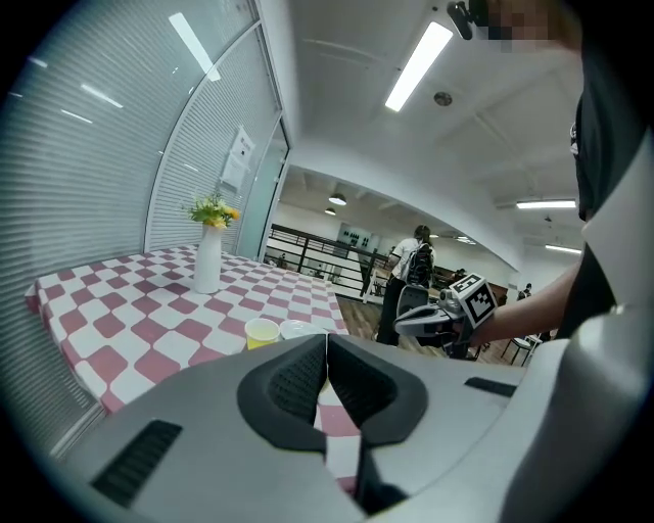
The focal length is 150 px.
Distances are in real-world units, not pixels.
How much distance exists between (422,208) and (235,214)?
331.0cm

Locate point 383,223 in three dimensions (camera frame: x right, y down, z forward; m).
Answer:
(1.690, -1.112, 4.597)

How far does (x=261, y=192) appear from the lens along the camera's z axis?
6.432 ft

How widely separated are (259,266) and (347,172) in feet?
8.286

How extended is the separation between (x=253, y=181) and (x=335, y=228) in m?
3.268

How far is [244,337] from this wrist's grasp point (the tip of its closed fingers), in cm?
38.9

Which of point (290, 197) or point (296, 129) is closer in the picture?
point (296, 129)

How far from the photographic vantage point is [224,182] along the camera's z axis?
1.070 metres

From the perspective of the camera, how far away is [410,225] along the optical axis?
456.2cm

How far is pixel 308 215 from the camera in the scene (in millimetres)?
4571

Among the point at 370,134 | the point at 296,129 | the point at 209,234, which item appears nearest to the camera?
the point at 209,234

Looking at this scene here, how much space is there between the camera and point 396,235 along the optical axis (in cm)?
468.5

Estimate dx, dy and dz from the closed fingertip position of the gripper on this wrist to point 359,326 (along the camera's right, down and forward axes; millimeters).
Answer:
(490, 1082, 2327)

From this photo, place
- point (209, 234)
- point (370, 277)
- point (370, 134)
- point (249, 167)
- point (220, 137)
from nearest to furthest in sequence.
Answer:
point (209, 234), point (220, 137), point (249, 167), point (370, 134), point (370, 277)

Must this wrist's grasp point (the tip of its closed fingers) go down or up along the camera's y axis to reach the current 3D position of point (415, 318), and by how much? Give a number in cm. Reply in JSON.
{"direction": "down", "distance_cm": 6.4}

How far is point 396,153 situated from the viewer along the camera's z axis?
2.599 meters

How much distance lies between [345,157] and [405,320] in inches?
123.20

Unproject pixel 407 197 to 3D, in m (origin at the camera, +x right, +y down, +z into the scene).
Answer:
(1.540, -1.215, 2.756)

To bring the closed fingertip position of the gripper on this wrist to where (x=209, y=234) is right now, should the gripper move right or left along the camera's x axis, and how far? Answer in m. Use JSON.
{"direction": "left", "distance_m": 0.426}

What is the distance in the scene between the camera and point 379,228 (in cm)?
462.0

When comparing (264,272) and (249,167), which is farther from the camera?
(249,167)

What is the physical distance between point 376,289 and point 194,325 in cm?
375.2

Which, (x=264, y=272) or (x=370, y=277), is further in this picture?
(x=370, y=277)

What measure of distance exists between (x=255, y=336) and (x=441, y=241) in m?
5.294

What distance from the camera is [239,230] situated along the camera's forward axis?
5.303 ft

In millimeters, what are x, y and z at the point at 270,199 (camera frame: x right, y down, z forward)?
(-1005, -1007, 2436)

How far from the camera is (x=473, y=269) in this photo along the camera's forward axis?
165.58 inches
